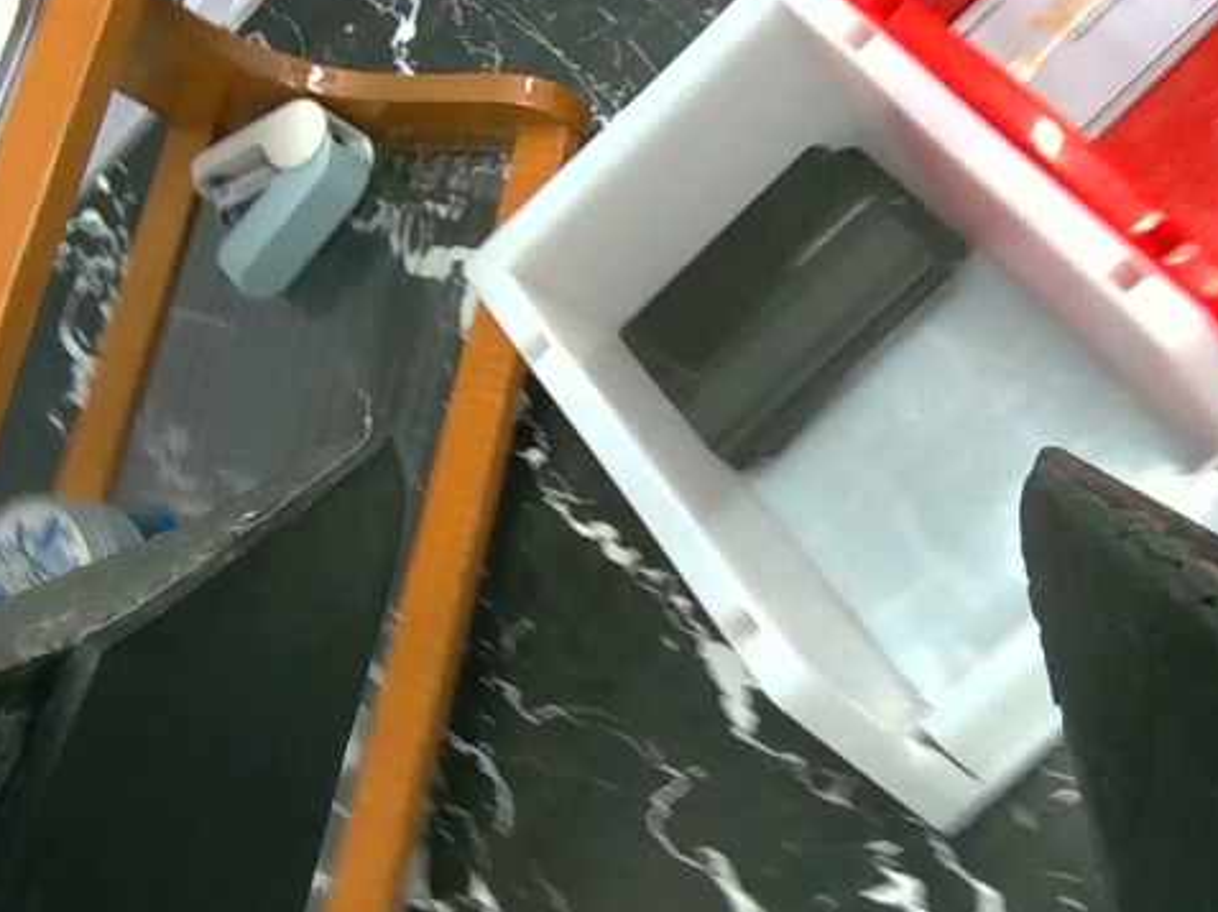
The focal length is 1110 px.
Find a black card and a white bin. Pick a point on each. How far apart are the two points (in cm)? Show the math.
Black card: at (795, 335), depth ≈ 32.7 cm
White bin: at (935, 458), depth ≈ 31.1 cm
Difference in the image plane ≈ 5.2 cm
Depth difference = 32.7 − 31.1 = 1.6 cm
Distance = √(difference in the image plane² + depth difference²) = √(5.2² + 1.6²) = 5.4 cm
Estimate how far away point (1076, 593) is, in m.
0.129
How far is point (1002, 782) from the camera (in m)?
0.256
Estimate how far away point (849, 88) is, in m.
0.293
